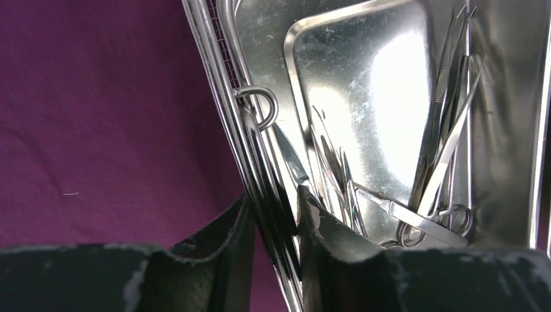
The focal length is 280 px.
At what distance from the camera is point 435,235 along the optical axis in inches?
8.27

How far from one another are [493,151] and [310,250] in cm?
19.5

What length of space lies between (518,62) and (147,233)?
0.849 feet

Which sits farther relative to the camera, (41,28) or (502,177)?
(502,177)

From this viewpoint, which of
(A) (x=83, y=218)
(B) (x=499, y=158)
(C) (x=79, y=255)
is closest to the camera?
(C) (x=79, y=255)

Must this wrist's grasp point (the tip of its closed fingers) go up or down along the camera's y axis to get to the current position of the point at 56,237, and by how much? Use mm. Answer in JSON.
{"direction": "down", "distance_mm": 28}

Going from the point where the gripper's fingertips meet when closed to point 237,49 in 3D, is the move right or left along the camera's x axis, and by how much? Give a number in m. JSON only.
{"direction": "left", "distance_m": 0.020}

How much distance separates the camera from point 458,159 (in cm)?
20.8

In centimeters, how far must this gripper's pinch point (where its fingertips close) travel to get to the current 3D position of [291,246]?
3.1

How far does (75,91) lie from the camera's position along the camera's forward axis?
14.1 cm

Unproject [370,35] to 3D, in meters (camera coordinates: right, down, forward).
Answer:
(0.052, -0.071, 0.163)

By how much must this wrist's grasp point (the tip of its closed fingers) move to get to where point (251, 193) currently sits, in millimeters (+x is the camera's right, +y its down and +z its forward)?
(-10, -3, -27)

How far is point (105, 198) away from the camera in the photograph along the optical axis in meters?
0.160

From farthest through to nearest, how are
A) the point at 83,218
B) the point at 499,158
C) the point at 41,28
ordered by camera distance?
1. the point at 499,158
2. the point at 83,218
3. the point at 41,28

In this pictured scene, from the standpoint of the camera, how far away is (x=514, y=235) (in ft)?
0.687

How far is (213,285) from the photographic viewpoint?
0.166 ft

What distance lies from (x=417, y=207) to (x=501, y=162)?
0.069m

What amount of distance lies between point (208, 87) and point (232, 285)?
11.5cm

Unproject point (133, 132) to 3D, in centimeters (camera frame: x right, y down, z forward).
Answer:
(-8.0, -1.3, 15.3)

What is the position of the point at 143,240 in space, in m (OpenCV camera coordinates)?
(-0.085, 0.052, 0.173)

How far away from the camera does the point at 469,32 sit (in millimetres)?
177

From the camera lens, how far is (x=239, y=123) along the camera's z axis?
118 mm

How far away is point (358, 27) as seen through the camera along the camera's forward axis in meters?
0.160

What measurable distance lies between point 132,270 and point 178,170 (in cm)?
13.9

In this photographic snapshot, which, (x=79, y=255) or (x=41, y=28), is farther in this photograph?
(x=41, y=28)

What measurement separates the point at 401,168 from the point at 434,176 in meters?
0.026
